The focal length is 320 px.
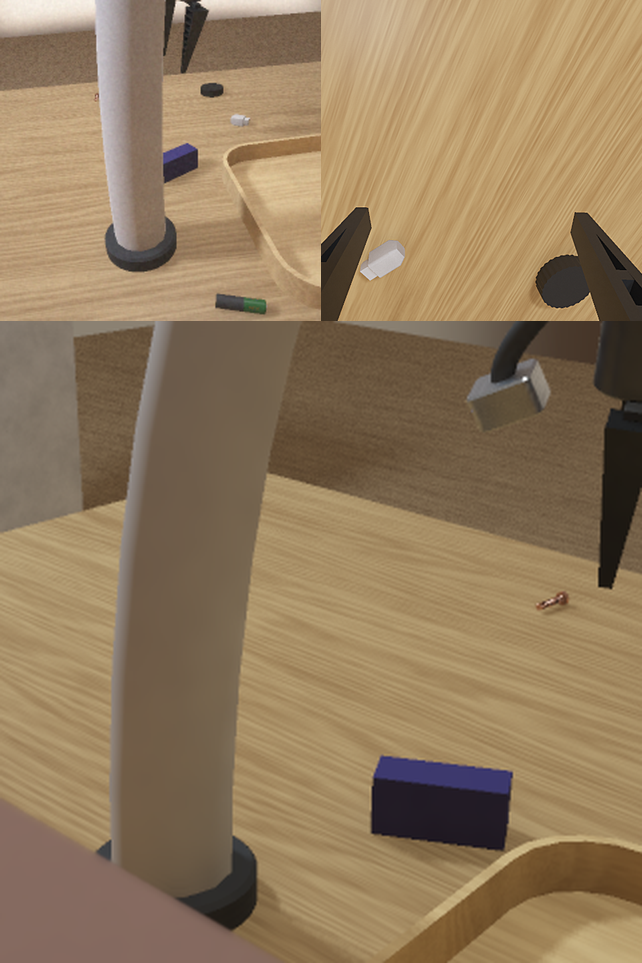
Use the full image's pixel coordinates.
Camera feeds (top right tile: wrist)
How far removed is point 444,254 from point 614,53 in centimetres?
21.0

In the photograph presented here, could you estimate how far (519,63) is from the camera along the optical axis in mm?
228

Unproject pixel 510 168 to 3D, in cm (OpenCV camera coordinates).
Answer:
(2.3, 0.6, 26.2)

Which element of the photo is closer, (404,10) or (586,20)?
(404,10)

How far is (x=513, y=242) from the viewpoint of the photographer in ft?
0.970

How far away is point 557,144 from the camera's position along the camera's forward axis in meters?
0.263

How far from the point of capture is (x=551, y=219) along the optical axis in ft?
0.966

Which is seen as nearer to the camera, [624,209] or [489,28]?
[489,28]

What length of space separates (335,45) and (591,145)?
20.4cm

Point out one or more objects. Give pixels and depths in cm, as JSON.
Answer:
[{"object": "cap", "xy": [561, 281], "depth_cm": 30.9}, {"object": "plug", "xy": [383, 259], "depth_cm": 24.8}]

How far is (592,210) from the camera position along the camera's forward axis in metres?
0.301

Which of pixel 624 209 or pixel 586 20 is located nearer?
pixel 586 20

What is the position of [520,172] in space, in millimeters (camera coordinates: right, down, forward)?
(32, 10, 266)

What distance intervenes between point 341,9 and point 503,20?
3.96 inches

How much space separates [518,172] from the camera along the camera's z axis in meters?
0.265

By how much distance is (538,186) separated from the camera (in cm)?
27.6

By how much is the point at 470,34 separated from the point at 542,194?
0.471ft

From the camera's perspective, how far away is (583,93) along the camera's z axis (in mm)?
249
